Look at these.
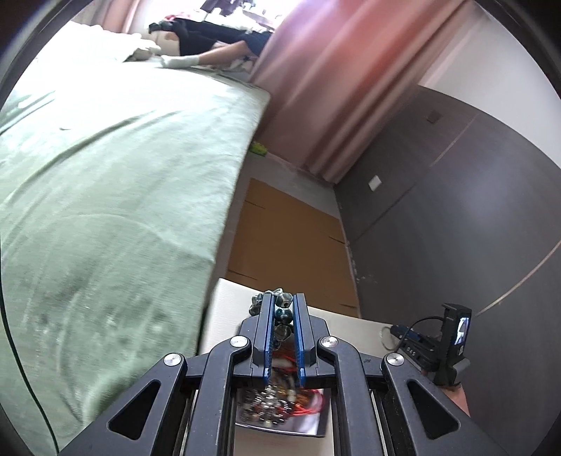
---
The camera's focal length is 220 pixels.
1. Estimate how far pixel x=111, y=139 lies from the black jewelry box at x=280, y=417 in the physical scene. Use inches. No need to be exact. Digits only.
21
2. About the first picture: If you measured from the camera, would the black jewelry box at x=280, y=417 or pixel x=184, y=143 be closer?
black jewelry box at x=280, y=417
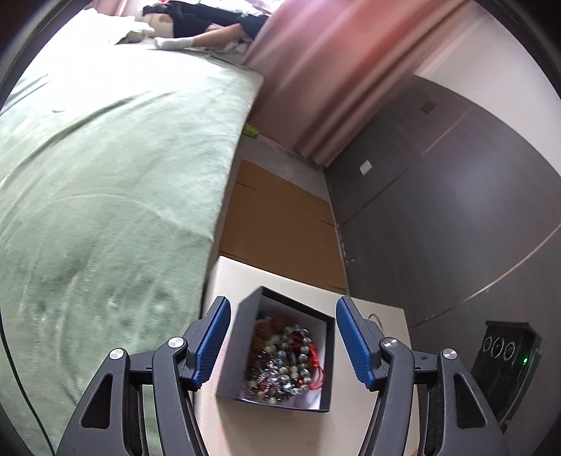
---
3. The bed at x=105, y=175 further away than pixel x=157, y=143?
no
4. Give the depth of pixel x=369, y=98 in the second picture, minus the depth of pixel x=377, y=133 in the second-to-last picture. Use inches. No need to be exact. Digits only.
-7
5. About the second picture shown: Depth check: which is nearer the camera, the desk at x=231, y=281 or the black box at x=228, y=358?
black box
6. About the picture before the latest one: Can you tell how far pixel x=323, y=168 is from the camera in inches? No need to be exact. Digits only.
62
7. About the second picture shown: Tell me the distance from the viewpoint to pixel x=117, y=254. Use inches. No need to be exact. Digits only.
7
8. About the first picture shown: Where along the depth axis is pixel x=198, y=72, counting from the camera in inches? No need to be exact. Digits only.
33
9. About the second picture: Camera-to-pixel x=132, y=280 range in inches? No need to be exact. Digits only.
7
